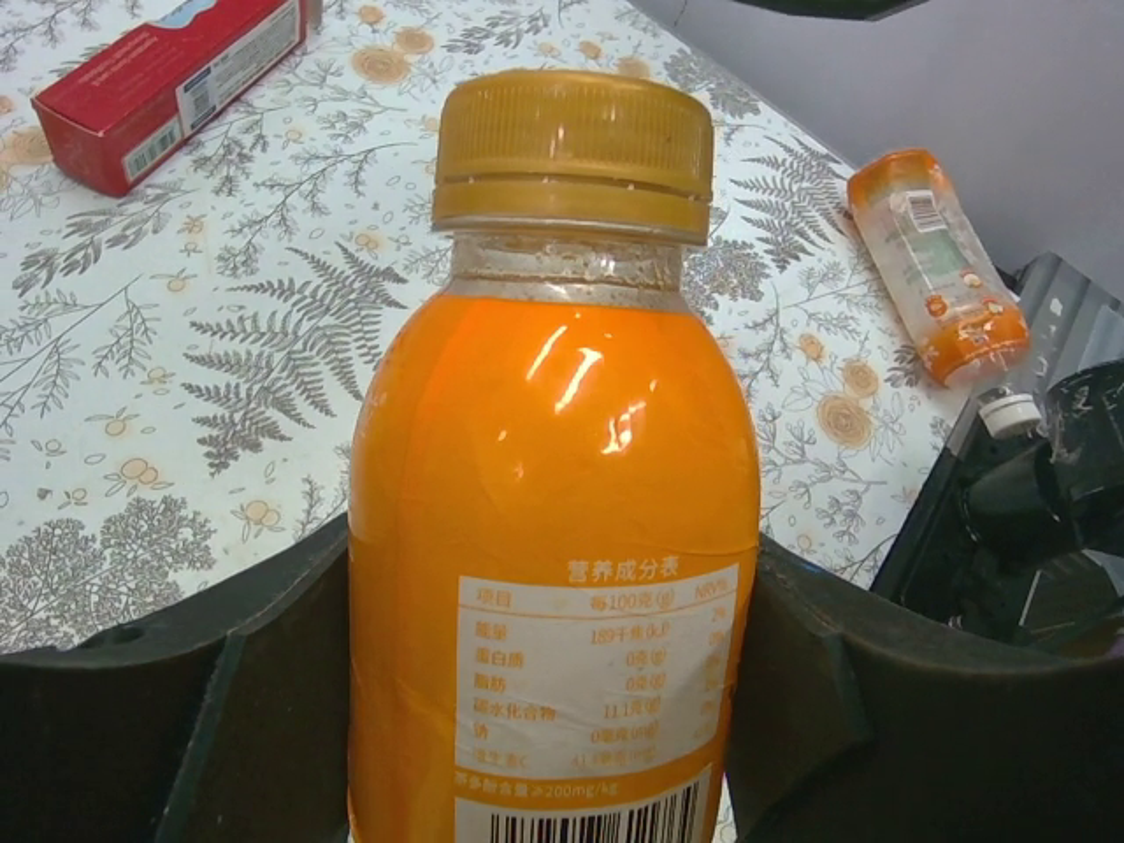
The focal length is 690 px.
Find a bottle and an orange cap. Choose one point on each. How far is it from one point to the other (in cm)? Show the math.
Bottle: at (555, 482), depth: about 7.9 cm
Orange cap: at (552, 148), depth: about 8.2 cm
Gap across the image: about 3.9 cm
Depth gap = 8.2 - 7.9 = 0.3 cm
Straight-line distance = sqrt(gap across the image^2 + depth gap^2) = sqrt(3.9^2 + 0.3^2) = 3.9 cm
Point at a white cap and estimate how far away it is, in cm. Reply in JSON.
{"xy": [1008, 417], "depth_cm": 43.8}
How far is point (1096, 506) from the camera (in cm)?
33.6
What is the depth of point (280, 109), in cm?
44.5
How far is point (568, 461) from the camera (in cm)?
7.9
